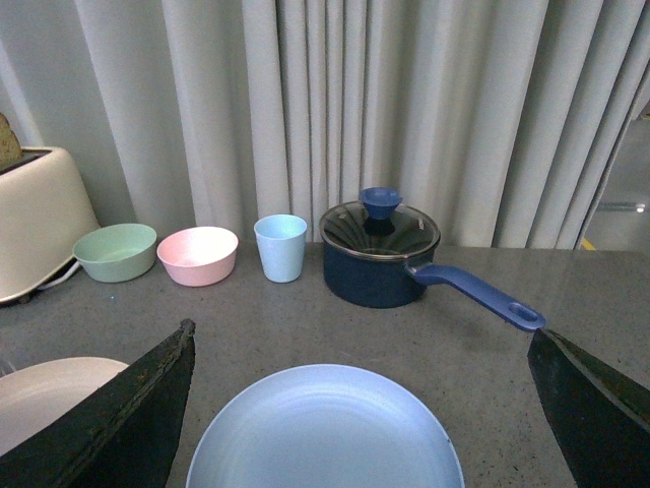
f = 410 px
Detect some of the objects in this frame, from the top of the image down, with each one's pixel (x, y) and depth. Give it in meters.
- bread slice: [10, 150], 0.567 m
- cream toaster: [46, 206], 0.582 m
- green bowl: [120, 252], 0.667 m
- dark blue saucepan: [343, 252], 0.528 m
- light blue cup: [289, 256], 0.586 m
- pink bowl: [197, 256], 0.660 m
- pink plate: [33, 398], 0.403 m

